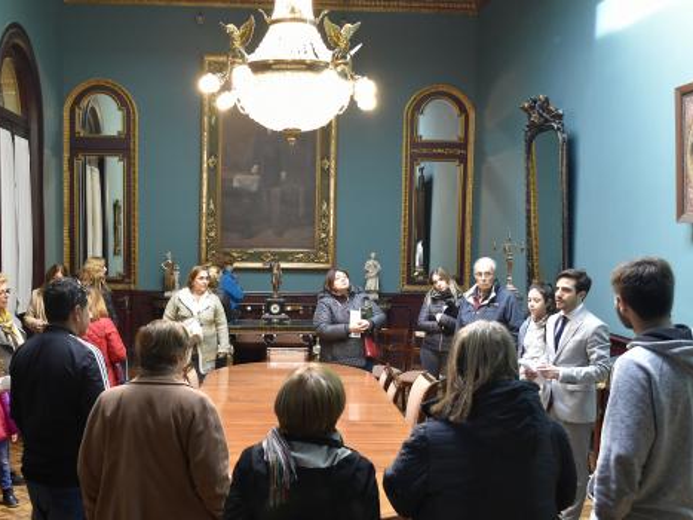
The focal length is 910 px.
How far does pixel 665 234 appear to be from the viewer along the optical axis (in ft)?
20.7

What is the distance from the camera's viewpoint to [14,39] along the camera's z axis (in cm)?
881

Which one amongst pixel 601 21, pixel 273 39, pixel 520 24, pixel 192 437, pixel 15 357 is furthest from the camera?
pixel 520 24

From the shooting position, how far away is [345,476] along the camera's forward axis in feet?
8.89

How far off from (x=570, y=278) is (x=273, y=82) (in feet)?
6.95

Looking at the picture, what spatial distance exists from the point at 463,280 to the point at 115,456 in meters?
8.75

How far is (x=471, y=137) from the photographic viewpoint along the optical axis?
1169 centimetres

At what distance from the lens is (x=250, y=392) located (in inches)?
222

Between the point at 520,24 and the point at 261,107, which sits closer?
the point at 261,107

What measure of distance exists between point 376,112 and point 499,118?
5.67 feet

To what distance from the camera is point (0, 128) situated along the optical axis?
847cm

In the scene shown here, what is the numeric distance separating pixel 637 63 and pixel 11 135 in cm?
588

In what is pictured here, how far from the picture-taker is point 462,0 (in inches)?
461

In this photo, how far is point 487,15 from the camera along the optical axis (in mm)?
11287

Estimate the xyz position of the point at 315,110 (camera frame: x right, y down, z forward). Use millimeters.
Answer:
(-201, -955, 5815)

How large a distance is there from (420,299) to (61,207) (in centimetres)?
466

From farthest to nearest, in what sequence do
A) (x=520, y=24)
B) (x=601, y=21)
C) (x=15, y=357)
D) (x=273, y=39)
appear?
(x=520, y=24)
(x=601, y=21)
(x=273, y=39)
(x=15, y=357)

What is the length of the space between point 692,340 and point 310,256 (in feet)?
29.1

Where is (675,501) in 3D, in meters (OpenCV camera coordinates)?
(1.03, 0.76, 2.92)

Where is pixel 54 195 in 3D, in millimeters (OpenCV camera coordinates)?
(-3537, -782, 10806)

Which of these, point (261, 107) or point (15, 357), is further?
point (261, 107)

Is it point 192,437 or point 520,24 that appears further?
point 520,24

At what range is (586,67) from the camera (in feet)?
25.7
